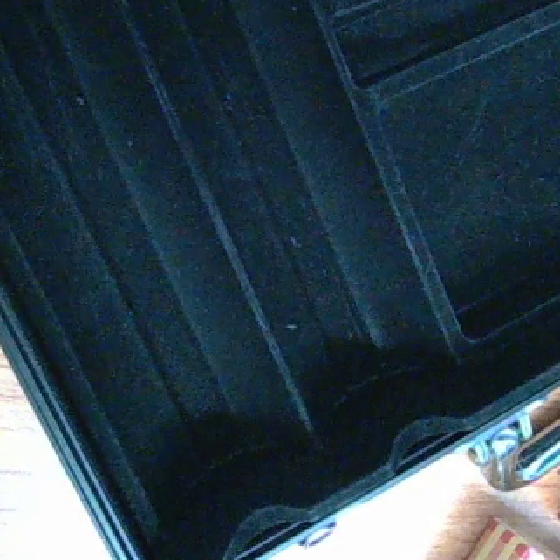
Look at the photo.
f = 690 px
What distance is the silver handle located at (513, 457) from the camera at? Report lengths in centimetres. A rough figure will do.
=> The picture puts the silver handle located at (513, 457) at a depth of 19 centimetres.
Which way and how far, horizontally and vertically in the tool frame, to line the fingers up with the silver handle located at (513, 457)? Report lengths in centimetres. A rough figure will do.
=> The in-plane displacement from the gripper axis to the silver handle located at (513, 457) amounts to 6 centimetres to the right and 7 centimetres down.
